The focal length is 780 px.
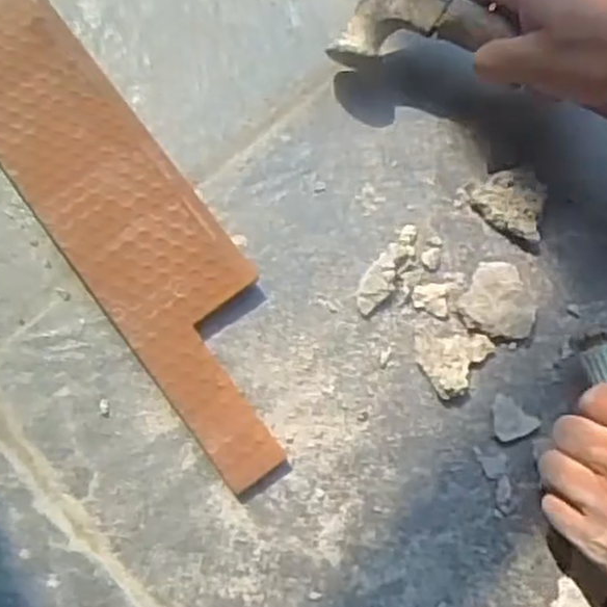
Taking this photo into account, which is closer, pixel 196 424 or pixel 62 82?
pixel 196 424

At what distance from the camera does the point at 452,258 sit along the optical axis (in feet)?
1.575

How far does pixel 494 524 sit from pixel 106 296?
9.90 inches

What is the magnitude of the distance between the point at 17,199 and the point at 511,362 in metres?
0.311

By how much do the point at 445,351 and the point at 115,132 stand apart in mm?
237

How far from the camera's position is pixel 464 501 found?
44.1 centimetres

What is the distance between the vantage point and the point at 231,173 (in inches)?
19.23

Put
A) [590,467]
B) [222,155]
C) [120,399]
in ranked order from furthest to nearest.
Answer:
[222,155] → [120,399] → [590,467]

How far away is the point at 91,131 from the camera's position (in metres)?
0.470

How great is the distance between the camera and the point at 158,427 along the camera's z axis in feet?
1.434

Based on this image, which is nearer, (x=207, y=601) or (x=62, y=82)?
(x=207, y=601)

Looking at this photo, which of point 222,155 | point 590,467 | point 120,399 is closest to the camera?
point 590,467

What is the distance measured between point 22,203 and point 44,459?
155 mm

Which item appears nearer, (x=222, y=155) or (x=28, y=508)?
(x=28, y=508)

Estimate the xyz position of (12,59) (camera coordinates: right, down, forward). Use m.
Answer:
(-0.184, -0.154, 0.480)

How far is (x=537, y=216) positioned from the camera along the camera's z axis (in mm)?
479

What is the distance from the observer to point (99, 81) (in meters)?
0.478

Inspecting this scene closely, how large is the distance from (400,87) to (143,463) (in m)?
0.289

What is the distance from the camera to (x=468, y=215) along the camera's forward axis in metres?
0.489

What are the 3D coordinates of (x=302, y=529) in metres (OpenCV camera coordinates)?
(-0.001, 0.123, 0.429)

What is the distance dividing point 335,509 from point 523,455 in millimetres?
111

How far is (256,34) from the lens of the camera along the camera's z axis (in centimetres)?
51.6

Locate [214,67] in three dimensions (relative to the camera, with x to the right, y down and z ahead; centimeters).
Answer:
(-5.8, -15.5, 50.7)
